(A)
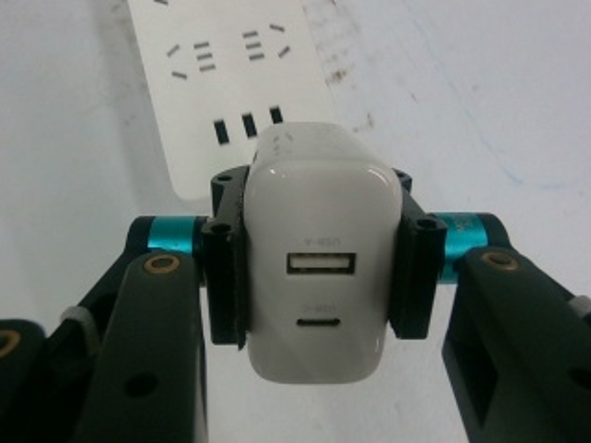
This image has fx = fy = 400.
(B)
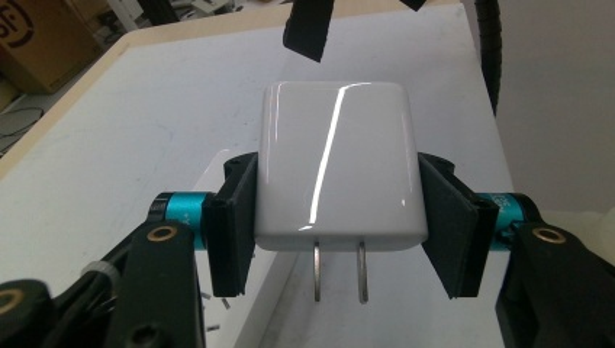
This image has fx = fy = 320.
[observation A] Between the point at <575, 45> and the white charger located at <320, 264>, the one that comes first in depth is the white charger located at <320, 264>.
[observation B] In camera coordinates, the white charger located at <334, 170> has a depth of 8.2 centimeters.
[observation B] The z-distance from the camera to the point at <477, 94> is 27.1 centimeters.
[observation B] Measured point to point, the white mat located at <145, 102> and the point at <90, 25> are 296.2 centimeters apart.
